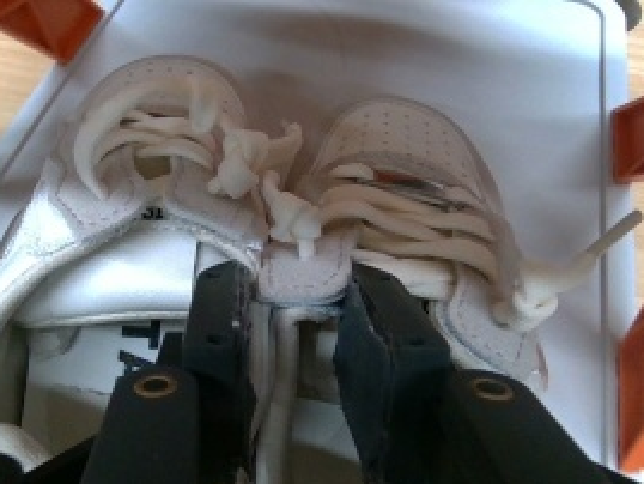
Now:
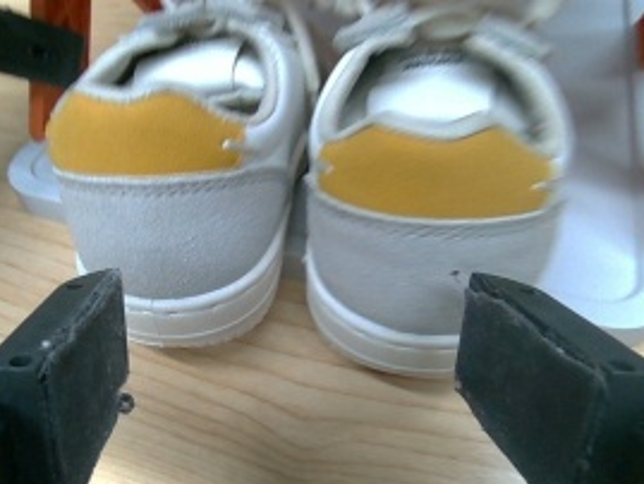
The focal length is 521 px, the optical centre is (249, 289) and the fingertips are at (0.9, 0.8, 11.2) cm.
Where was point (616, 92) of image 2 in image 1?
[587, 208]
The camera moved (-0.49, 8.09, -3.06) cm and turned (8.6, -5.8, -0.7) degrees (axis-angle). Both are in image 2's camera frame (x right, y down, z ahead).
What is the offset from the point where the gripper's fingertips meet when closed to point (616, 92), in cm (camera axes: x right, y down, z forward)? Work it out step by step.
In image 1: (587, 208)
Lens distortion: small
With the camera's turn undone = (587, 208) rotated by (-8.6, 5.8, 0.7) degrees = (663, 289)
Disparity in y = 289 − 92 = 197 px
Pixels from centre = 289 − 289 = 0 px
Depth = (focal length × move down − pixels from centre × move ahead) ÷ disparity = (521 × 8.09 − 0 × (-3.06)) ÷ 197 = (4214.89 − 0) ÷ 197 = 4214.89 ÷ 197 = 21.4 cm
Right of the camera ≈ 15.3 cm
Down from the camera ≈ -8.2 cm
Offset = (right, down, depth) − fingertips = (15.3, -8.2, 21.4) − (0.9, 0.8, 11.2) = (14.4, -9.0, 10.2) cm
Would the fingertips close on that exact spot? no
